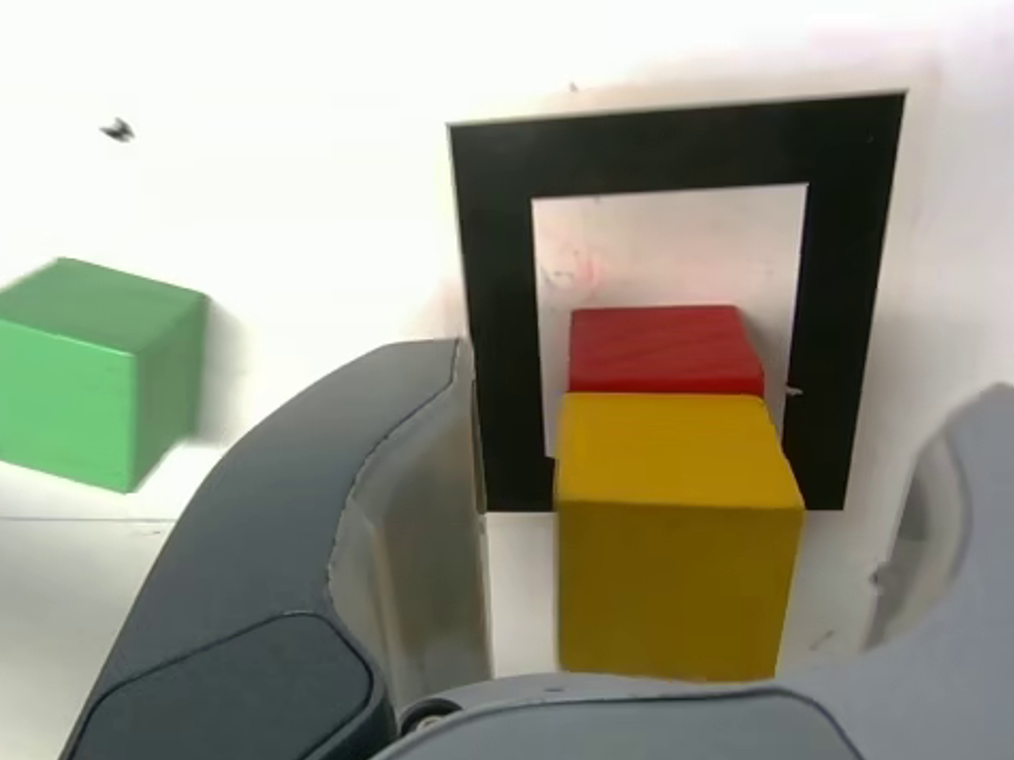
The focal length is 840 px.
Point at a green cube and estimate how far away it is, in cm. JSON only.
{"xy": [86, 351], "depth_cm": 18.5}
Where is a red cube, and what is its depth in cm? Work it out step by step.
Pixel: (626, 349)
Opposite edges: (571, 347), (755, 351)
Apparent span = sqrt((755 - 571)^2 + (351 - 347)^2) = 184 px
Real span ≈ 3.9 cm
Distance from the camera = focal length * real span / apparent span = 840 * 3.9 / 184 = 17.8 cm
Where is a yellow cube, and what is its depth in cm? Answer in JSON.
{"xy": [677, 504], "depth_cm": 13.5}
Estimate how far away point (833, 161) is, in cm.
18.2
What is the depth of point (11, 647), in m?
0.299
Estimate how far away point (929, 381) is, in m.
0.204
